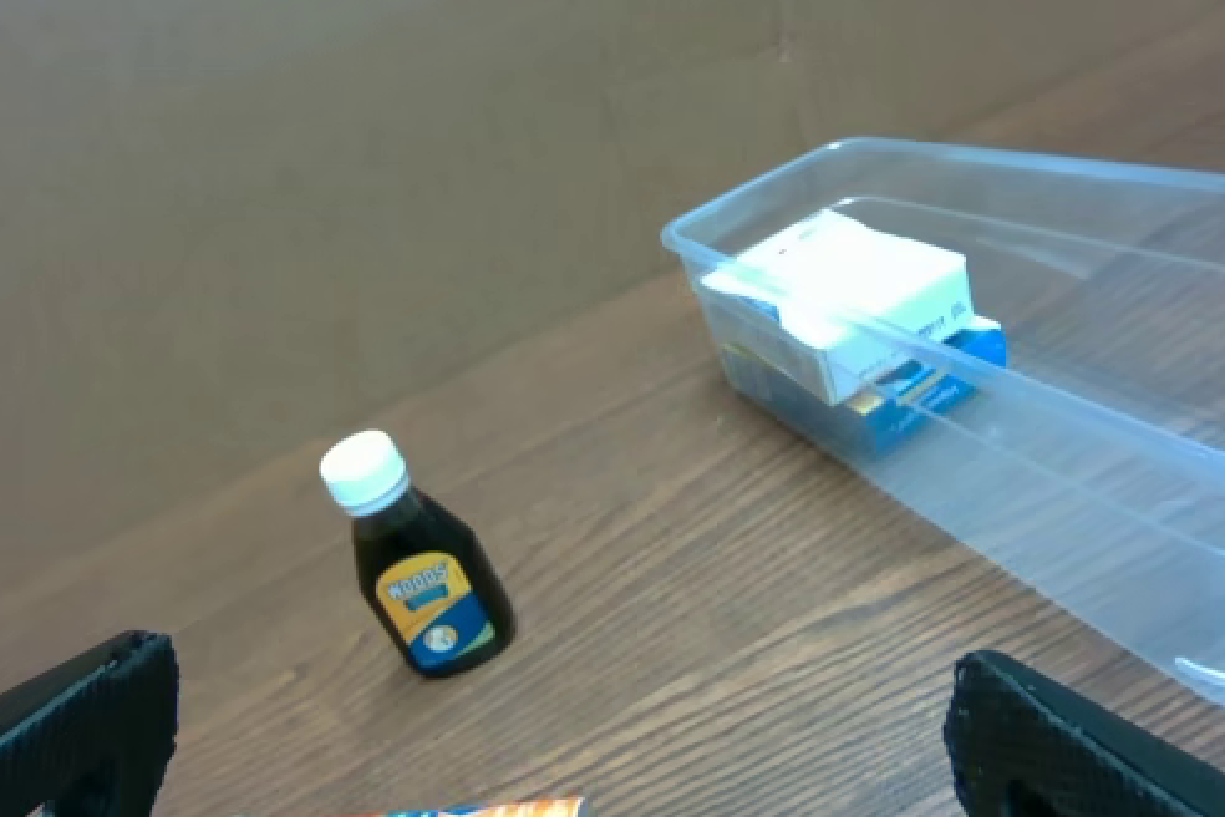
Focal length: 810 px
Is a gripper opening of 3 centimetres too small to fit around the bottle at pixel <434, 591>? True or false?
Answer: True
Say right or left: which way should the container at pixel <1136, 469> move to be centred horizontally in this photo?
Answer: Left
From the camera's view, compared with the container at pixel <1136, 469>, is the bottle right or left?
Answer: Left
